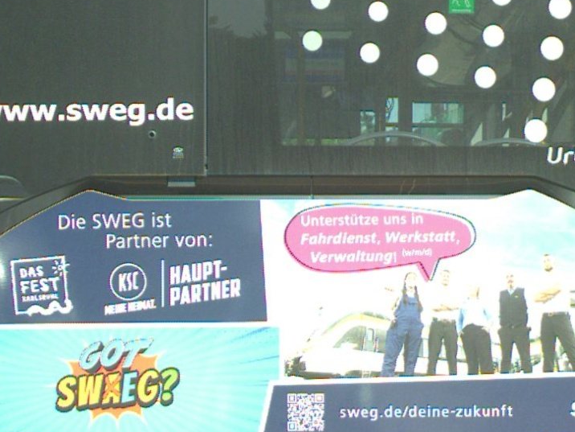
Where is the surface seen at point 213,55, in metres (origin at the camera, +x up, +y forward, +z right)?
(0.52, 9.06, -0.24)

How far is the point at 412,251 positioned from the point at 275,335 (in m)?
0.53

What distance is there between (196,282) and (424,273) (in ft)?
2.47

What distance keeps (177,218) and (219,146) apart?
292mm

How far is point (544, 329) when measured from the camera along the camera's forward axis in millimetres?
9004

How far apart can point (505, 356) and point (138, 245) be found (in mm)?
1260

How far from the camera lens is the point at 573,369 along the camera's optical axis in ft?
29.8

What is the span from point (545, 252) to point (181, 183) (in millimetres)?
1216

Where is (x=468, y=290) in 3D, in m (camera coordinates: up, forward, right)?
(-0.24, 9.03, 0.60)

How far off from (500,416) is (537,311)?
1.19 ft

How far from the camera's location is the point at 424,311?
904 cm

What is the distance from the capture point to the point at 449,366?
9.05 m

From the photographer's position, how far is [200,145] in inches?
355

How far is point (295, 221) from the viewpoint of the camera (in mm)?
9060

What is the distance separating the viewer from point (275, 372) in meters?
9.05

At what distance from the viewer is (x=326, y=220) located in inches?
372

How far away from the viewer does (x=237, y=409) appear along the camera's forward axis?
9063 millimetres

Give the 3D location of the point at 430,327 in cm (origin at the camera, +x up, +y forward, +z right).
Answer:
(-36, 903, 47)
